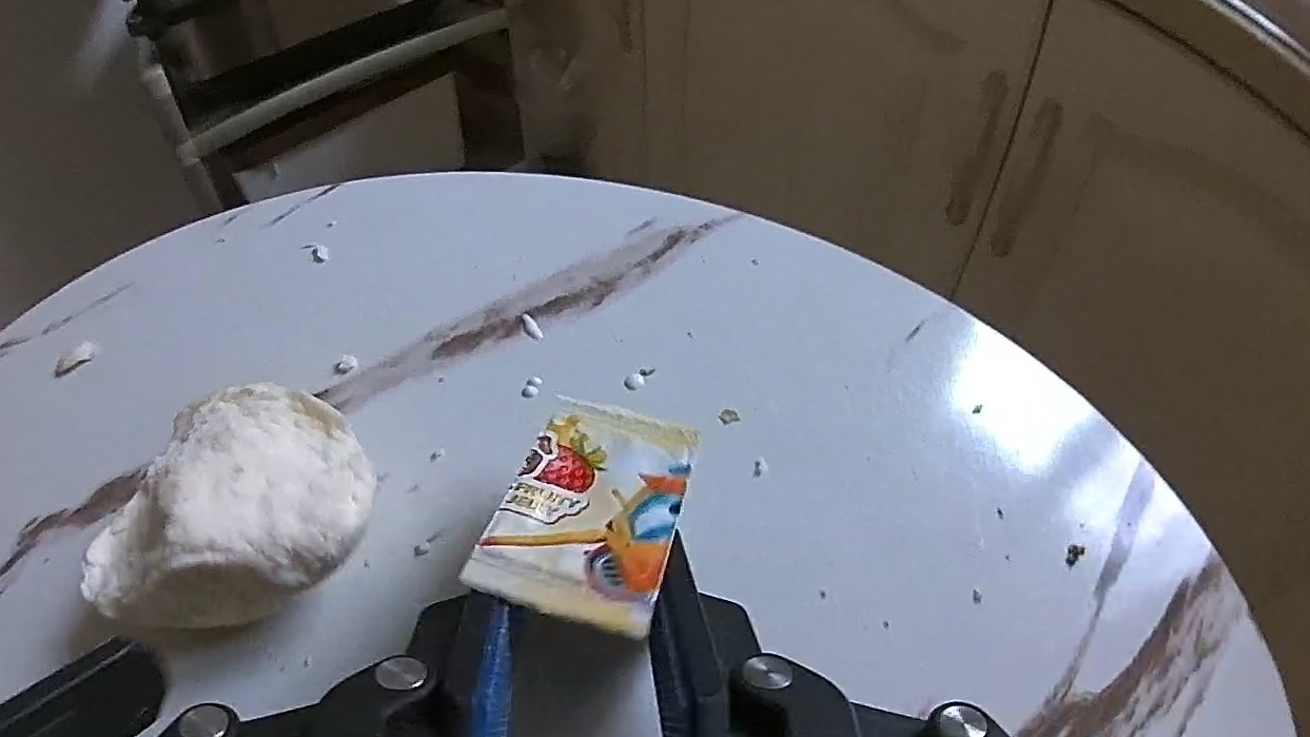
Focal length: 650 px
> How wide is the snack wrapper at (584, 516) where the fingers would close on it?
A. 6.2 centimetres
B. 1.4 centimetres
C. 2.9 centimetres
C.
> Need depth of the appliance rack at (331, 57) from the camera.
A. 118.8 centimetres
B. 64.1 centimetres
B.
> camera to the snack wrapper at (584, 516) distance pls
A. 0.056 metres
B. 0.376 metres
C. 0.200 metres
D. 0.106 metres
D.
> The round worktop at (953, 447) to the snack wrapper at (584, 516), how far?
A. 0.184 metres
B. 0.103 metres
B.
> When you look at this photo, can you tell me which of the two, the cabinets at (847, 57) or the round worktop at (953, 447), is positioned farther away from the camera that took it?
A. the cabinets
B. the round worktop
A.
